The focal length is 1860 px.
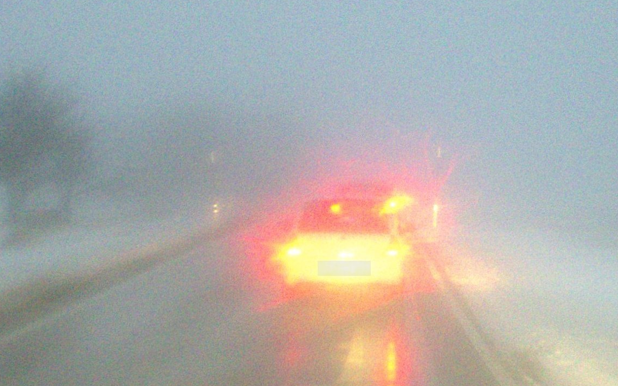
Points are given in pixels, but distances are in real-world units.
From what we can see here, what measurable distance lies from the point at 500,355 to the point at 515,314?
5783 mm

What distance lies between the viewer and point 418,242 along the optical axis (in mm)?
23761

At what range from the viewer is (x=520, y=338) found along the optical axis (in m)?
18.9

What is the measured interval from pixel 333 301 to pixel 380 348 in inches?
33.7

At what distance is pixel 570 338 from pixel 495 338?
49.6 inches

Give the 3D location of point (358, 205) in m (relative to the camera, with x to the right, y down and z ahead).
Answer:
(0.64, 0.17, 24.10)

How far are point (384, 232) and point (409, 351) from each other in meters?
1.54

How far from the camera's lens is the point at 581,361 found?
638 inches

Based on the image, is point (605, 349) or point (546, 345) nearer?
point (605, 349)

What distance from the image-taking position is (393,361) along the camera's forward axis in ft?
77.6

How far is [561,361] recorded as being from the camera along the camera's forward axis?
16.2 meters

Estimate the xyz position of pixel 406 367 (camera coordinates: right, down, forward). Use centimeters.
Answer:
(125, 221, 2371)

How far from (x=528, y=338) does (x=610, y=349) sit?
2723 millimetres

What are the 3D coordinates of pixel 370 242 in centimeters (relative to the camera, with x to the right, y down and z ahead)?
(79, 62, 2373)

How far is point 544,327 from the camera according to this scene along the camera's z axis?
20178 millimetres

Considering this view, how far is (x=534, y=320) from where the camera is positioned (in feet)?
70.8

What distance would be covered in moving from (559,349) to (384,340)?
655cm

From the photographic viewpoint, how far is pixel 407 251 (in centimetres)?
2378

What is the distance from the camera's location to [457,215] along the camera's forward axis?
5578 cm
